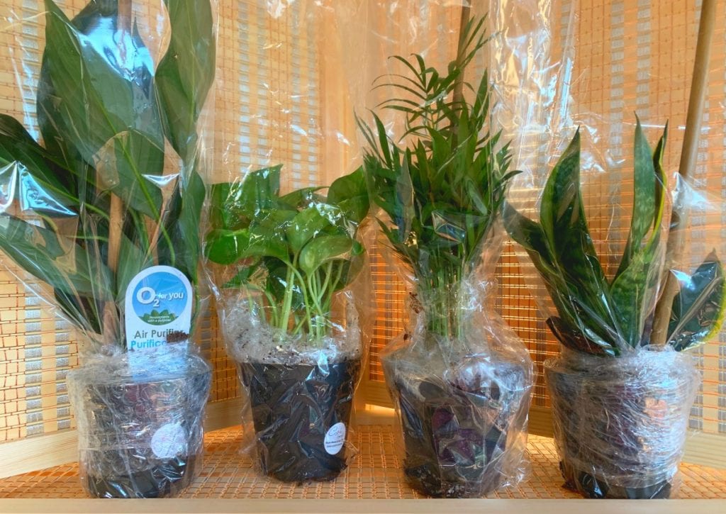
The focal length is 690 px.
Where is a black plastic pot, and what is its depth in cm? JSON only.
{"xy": [621, 423], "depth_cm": 55.4}
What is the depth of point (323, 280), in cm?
63.4
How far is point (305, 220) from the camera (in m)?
0.61
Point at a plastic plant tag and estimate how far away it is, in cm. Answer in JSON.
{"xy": [157, 307], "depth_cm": 58.1}
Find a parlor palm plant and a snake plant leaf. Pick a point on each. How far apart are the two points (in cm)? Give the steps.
Parlor palm plant: at (449, 276), depth: about 58.8 cm
Snake plant leaf: at (639, 253), depth: about 56.2 cm
Difference across the image: about 15.2 cm
Depth difference = 58.8 - 56.2 = 2.6 cm
Total distance = sqrt(difference across the image^2 + depth difference^2) = sqrt(15.2^2 + 2.6^2) = 15.4 cm
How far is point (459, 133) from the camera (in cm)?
57.7
